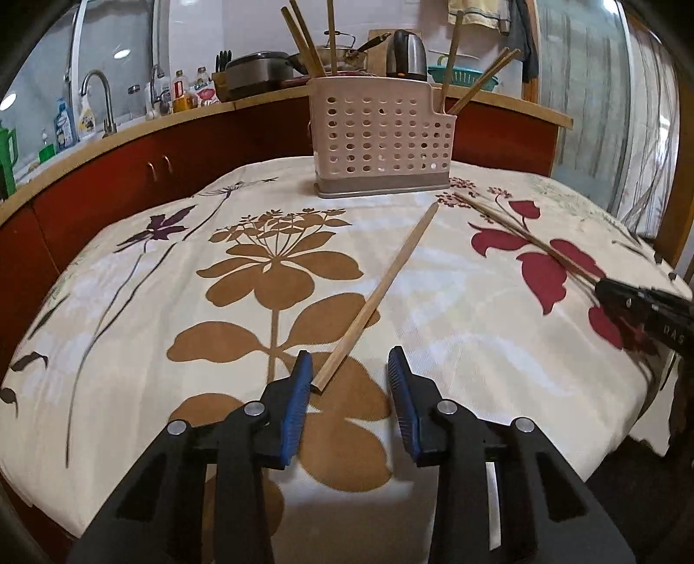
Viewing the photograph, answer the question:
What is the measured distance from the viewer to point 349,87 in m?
0.22

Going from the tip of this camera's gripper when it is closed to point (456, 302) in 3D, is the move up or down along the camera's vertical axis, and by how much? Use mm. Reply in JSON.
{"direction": "up", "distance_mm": 28}

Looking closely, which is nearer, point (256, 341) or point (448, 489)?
point (448, 489)

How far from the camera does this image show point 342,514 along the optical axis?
0.07m

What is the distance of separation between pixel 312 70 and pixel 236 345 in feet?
0.90

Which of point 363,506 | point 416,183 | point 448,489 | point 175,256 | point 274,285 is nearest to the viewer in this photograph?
point 448,489

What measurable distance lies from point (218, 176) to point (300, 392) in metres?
0.97

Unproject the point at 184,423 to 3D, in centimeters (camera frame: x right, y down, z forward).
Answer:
(-5.1, 4.1, 6.4)

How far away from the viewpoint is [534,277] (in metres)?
0.18

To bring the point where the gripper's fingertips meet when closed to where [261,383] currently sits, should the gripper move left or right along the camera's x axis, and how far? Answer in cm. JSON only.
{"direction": "left", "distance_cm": 4.3}

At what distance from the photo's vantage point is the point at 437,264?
19.5 cm

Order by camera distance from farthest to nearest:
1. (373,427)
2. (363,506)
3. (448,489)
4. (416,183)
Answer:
(416,183) > (373,427) > (363,506) > (448,489)

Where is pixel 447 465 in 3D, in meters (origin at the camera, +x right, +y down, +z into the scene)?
(0.024, 0.043, 0.052)

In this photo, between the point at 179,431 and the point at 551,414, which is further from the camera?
the point at 551,414

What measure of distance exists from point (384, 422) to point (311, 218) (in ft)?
0.69

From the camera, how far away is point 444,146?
301 mm

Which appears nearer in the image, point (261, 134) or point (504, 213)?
point (504, 213)

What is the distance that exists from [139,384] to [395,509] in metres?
0.15

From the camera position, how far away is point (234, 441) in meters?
0.06

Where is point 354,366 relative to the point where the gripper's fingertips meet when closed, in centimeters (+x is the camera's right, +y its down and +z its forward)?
(0.3, 0.3, 0.0)

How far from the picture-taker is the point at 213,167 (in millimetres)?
781

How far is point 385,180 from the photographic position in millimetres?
305

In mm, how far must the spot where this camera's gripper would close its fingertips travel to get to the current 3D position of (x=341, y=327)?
25

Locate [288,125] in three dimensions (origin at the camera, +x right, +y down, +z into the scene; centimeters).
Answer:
(-20.8, -57.2, 76.7)

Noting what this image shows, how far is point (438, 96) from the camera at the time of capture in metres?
0.28

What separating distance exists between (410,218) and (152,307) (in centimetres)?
24.9
